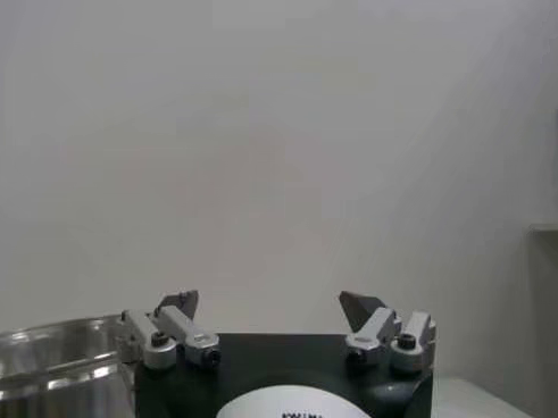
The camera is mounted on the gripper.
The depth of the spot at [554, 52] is 87.8 cm.
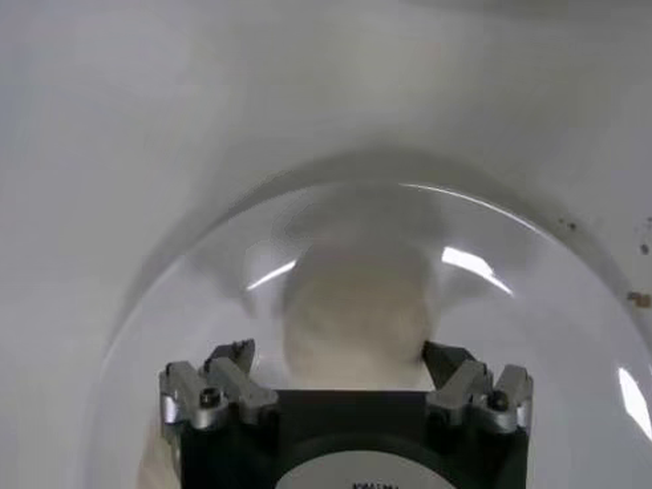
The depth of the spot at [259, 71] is 25.8 cm.
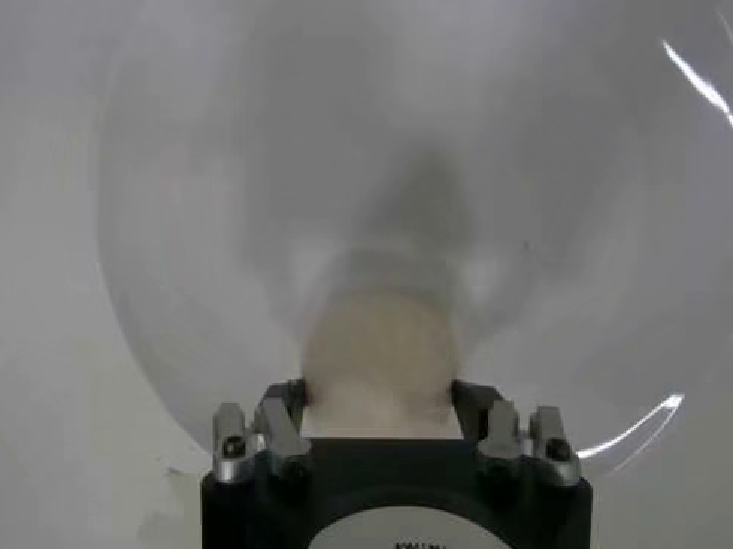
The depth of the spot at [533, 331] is 26.1 cm.
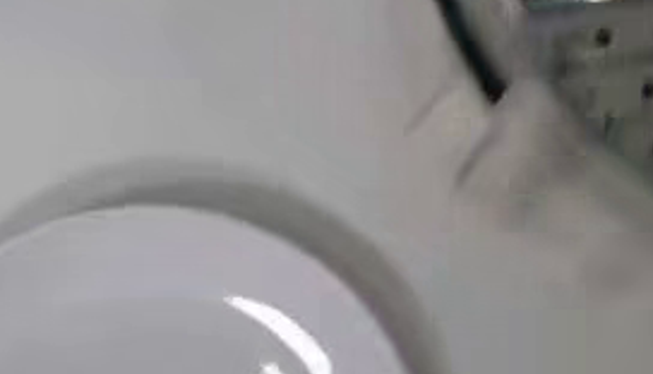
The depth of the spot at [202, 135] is 44.9 cm.
